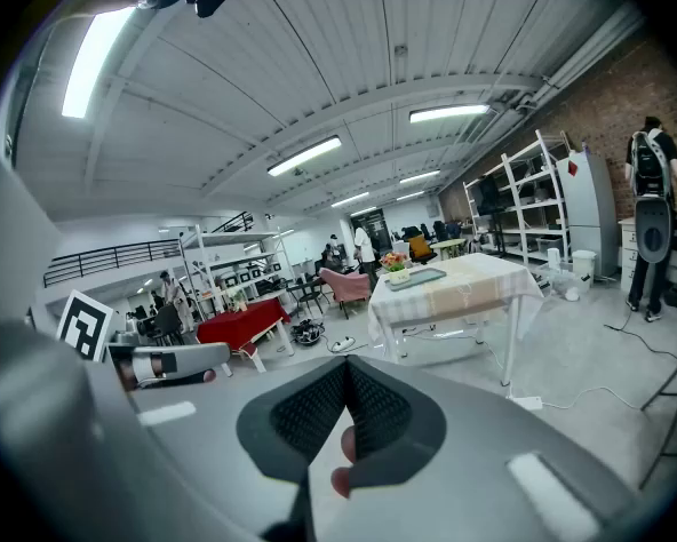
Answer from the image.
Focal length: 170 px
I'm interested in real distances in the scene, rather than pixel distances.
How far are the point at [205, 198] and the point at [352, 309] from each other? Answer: That's roughly 352.7 cm.
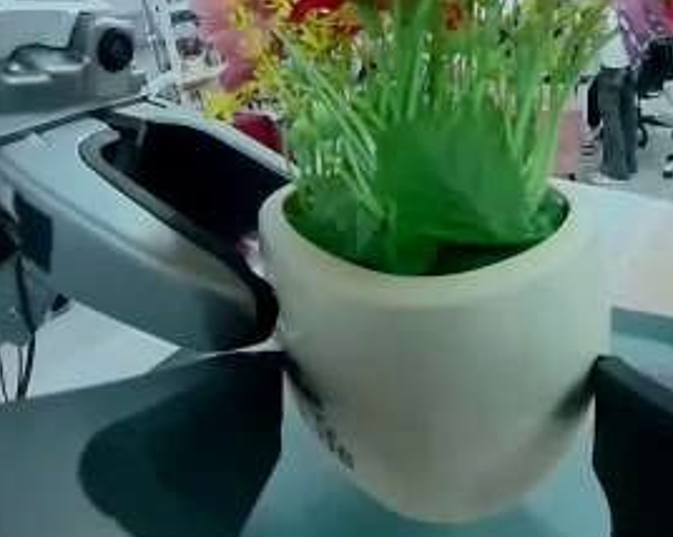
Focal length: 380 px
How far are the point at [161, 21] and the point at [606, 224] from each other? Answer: That's roughly 248.9 cm.
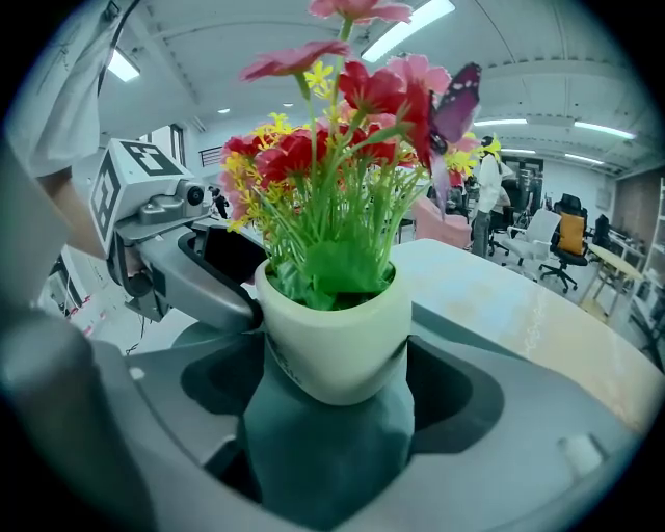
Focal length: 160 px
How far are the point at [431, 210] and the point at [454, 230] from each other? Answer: That's roughly 32.8 cm.
